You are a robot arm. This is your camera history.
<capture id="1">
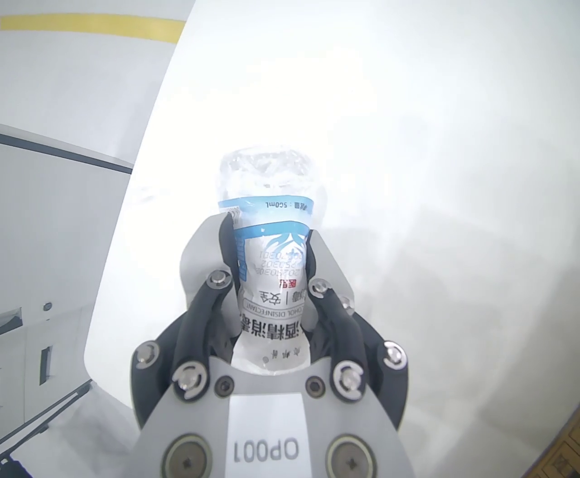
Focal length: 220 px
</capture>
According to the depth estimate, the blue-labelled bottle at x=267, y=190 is 11.8 cm from the camera.
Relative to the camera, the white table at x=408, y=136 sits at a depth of 16.2 cm.
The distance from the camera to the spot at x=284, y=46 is 17.5 cm.
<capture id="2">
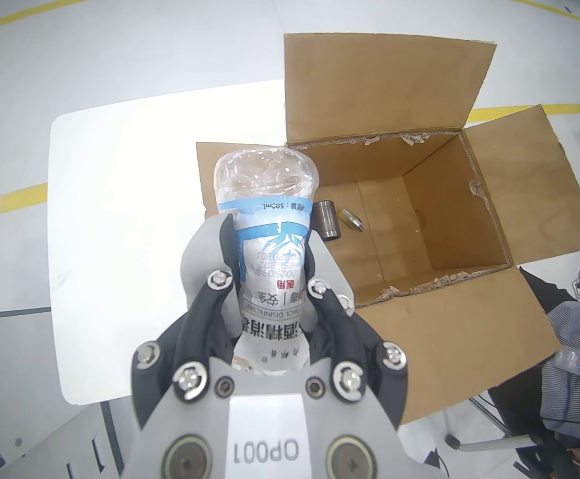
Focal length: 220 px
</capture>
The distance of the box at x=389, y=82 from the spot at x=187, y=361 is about 35.8 cm.
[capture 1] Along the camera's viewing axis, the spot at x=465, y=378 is 16.1 cm out.
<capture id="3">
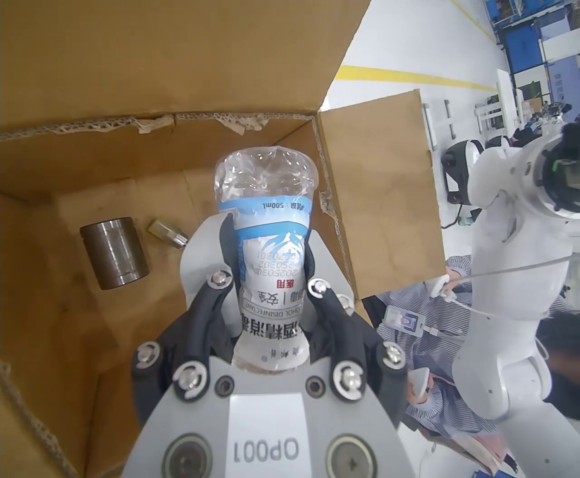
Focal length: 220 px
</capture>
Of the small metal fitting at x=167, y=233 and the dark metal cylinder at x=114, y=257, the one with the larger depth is the small metal fitting.
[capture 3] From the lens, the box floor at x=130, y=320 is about 27.1 cm away.
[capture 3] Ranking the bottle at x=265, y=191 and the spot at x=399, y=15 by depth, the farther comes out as the spot at x=399, y=15.
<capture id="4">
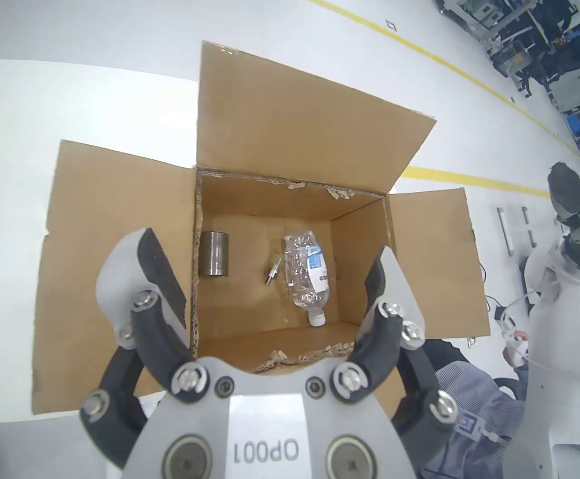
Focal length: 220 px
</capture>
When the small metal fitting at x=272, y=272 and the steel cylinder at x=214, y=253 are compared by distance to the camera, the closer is the steel cylinder.
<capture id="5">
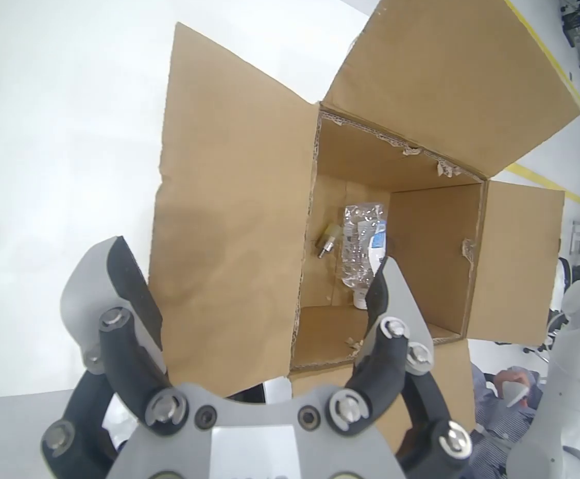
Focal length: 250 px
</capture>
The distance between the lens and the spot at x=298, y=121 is 19.1 cm.
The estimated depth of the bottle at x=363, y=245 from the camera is 40.9 cm.
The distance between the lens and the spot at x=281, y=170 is 18.2 cm.
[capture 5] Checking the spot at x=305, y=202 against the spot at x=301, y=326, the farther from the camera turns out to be the spot at x=301, y=326.
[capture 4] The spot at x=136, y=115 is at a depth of 39.3 cm.
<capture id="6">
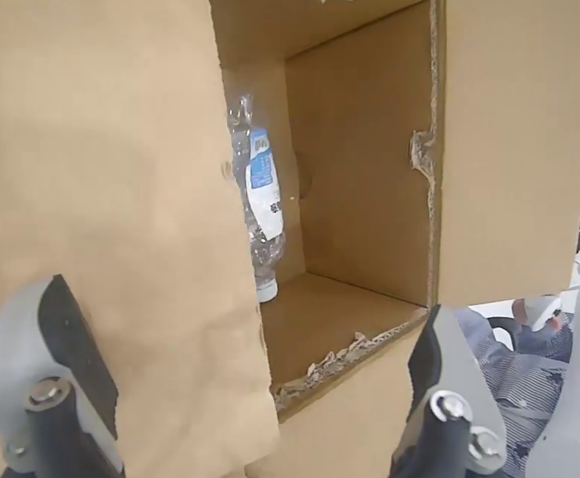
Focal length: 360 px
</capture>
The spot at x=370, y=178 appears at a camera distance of 29.4 cm.
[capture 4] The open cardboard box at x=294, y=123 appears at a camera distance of 23.9 cm.
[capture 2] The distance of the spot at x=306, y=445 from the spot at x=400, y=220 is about 50.4 cm.
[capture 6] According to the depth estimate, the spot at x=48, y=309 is 8.9 cm from the camera.
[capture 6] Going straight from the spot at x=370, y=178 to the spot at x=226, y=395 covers 20.6 cm.
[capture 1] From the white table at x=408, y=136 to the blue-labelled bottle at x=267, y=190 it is 12.6 cm.
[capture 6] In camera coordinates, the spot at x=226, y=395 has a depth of 15.2 cm.
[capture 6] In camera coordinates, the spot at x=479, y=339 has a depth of 78.5 cm.
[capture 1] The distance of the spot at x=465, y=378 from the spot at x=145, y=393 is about 22.6 cm.
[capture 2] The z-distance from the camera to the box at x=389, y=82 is 26.9 cm.
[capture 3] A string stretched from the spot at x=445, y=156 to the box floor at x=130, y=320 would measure 323.1 cm.
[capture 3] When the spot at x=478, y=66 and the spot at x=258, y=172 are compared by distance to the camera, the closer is the spot at x=258, y=172.
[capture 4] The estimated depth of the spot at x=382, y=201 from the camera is 36.2 cm.
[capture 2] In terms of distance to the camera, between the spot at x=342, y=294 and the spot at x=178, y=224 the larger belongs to the spot at x=178, y=224.
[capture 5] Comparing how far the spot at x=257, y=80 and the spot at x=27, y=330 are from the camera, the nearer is the spot at x=257, y=80.
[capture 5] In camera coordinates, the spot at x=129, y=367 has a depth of 5.9 cm.
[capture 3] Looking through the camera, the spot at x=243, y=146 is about 27.0 cm away.
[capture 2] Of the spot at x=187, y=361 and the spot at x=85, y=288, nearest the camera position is the spot at x=187, y=361.
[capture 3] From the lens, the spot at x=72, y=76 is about 10.6 cm away.
